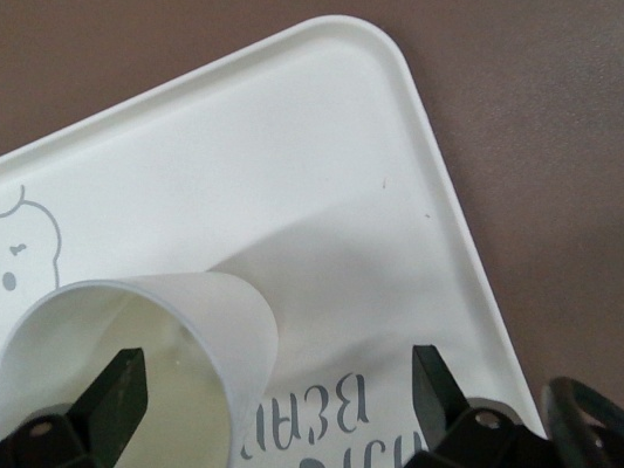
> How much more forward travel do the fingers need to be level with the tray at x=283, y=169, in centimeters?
4.8
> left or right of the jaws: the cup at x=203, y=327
left
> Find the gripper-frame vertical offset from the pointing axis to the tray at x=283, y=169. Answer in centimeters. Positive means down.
-6.4
